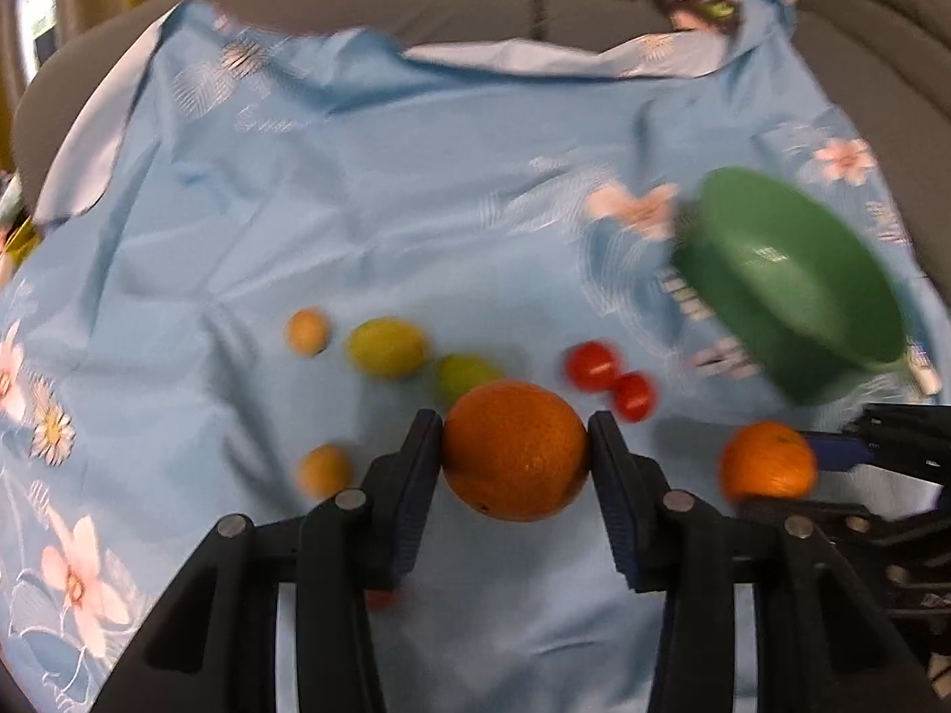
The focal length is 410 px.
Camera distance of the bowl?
0.333 metres
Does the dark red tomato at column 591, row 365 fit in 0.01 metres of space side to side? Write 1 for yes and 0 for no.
0
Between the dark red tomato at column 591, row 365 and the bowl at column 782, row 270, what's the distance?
0.247 metres
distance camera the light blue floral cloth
0.318 metres
